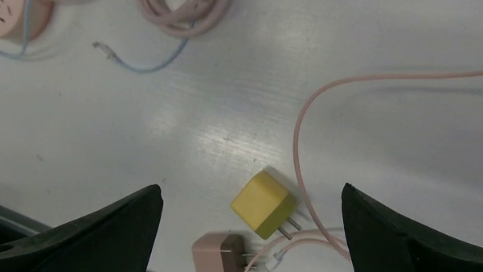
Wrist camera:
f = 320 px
Would sliding the round pink socket rightward in the image start closing the horizontal gap to the yellow plug at (263, 202)?
yes
If you rotated this photo by 180 degrees, would the round pink socket be the lower of the two, compared with the brown-pink plug at (218, 257)?
yes
Cropping slivers off the image's lower edge, which object is lost sooner, the brown-pink plug at (218, 257) or the round pink socket?
the brown-pink plug
For an observer opposite the camera and looking at it, does the yellow plug at (263, 202) appear to the right of the round pink socket?
no
